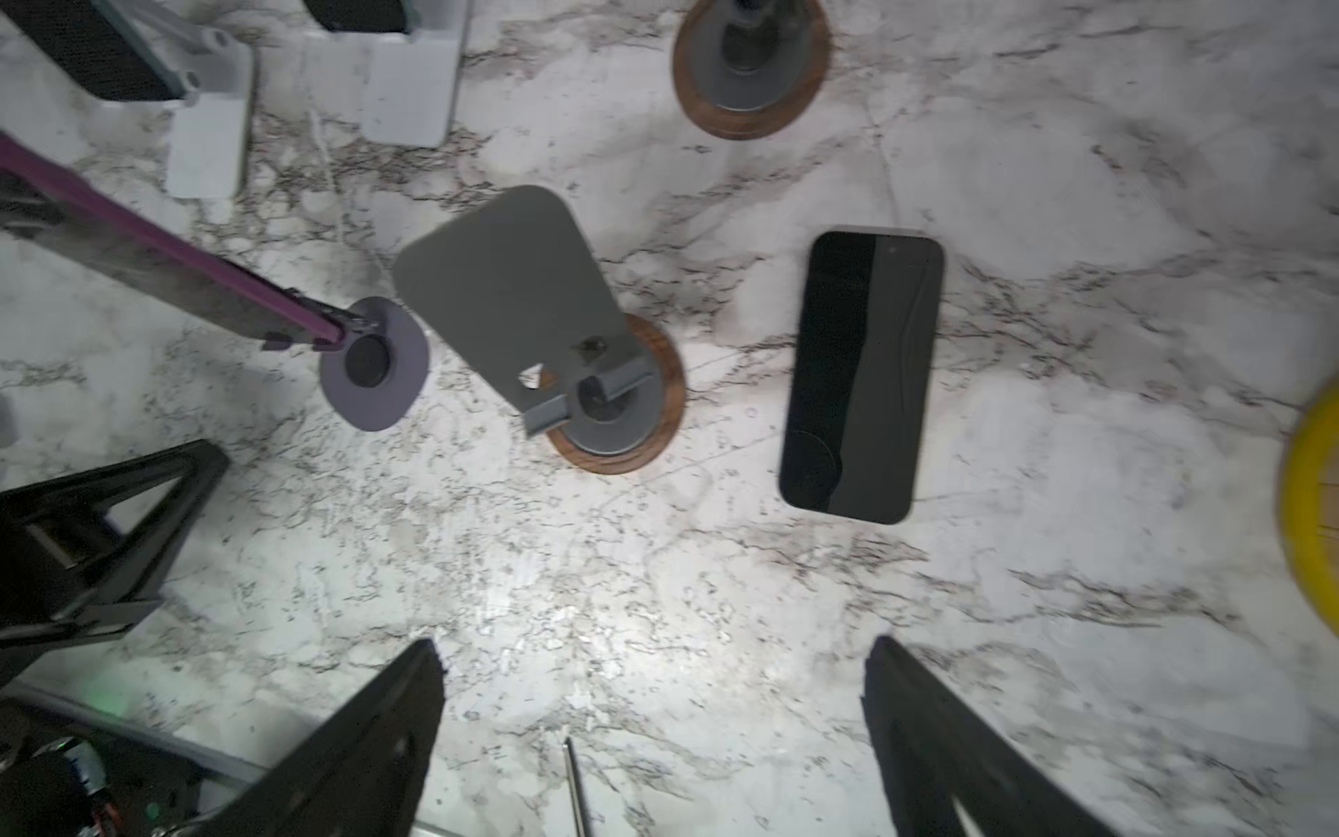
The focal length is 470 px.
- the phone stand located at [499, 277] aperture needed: 6.8 cm.
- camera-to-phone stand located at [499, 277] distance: 17.5 cm.
